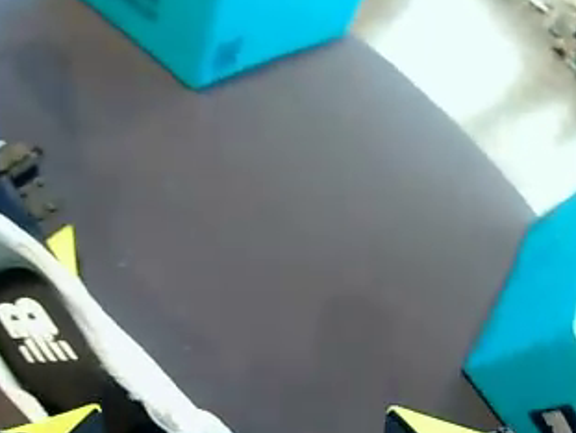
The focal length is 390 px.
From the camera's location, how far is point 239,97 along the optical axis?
429mm

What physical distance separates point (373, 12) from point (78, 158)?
105.84 inches

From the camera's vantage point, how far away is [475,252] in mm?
437

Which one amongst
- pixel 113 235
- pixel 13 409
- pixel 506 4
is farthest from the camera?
pixel 506 4

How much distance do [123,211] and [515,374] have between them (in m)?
0.386

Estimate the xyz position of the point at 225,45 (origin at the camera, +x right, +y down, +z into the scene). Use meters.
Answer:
(-0.061, -0.183, 0.381)

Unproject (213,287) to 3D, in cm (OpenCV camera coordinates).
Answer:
(-6.0, 5.7, 30.8)

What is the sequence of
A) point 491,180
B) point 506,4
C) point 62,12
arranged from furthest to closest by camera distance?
point 506,4, point 491,180, point 62,12

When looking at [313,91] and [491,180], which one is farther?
[491,180]

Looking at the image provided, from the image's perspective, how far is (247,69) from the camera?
459mm

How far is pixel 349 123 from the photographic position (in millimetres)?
467

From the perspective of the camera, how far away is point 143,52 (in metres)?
0.422

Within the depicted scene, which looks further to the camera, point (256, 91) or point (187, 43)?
point (256, 91)

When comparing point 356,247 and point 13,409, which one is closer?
point 13,409

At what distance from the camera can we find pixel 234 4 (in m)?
0.338

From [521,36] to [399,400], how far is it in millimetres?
5292

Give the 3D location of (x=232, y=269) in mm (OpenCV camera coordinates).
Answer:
(-46, 44, 321)

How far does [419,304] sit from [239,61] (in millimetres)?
330

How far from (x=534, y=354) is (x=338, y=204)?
239 millimetres

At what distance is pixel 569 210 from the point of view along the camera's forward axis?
41.1 cm

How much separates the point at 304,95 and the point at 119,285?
0.315m

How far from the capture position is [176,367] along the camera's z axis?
26.5 centimetres

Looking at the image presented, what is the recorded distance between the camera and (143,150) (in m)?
0.351
